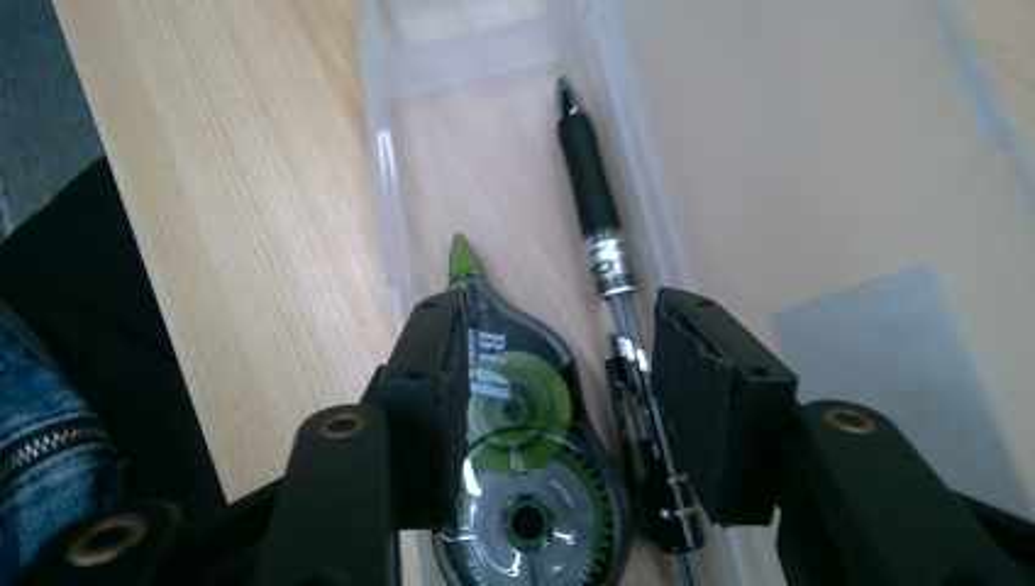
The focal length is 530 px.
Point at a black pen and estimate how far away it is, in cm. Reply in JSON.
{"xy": [667, 506], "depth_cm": 13.5}
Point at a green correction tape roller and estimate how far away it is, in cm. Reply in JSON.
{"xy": [526, 443], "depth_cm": 11.4}
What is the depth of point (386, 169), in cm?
17.3
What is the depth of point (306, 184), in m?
0.175
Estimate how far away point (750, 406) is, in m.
0.070
